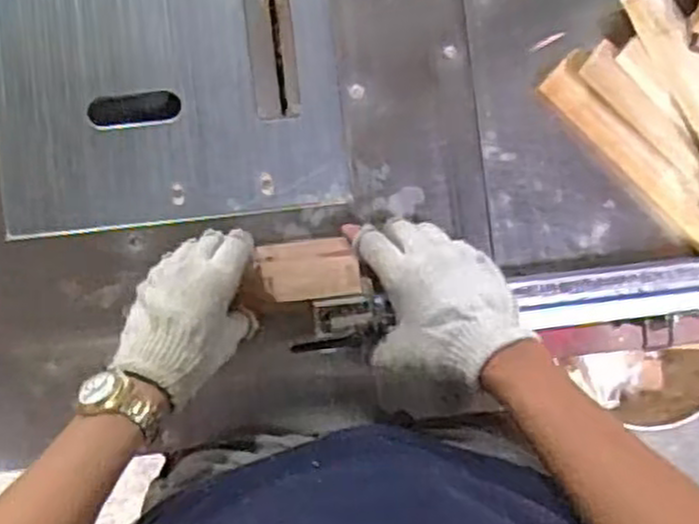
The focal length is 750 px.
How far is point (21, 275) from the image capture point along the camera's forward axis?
59.8 cm

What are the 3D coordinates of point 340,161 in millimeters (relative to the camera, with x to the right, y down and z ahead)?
(-8, -85, 636)

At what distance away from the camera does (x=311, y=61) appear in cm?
63.6

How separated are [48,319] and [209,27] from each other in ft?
0.90

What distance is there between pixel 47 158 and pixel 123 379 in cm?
22.7

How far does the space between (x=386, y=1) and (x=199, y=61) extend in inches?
6.57

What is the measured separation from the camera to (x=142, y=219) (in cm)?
61.6

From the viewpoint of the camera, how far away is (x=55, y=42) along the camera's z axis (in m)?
0.61

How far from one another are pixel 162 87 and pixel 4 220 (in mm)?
169

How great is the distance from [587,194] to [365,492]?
0.37 meters

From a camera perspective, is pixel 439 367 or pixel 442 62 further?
pixel 442 62

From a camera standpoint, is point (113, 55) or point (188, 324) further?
point (113, 55)

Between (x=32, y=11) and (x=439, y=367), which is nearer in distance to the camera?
(x=439, y=367)

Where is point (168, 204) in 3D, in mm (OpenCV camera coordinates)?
(-150, -48, 618)

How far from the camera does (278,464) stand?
0.50 m

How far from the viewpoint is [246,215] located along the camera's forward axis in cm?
62.1

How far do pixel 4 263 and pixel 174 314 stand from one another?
7.18 inches

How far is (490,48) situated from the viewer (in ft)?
2.14

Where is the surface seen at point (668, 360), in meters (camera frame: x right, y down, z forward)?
(0.485, 0.151, 1.175)

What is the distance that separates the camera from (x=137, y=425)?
47.4 centimetres

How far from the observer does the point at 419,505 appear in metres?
0.37
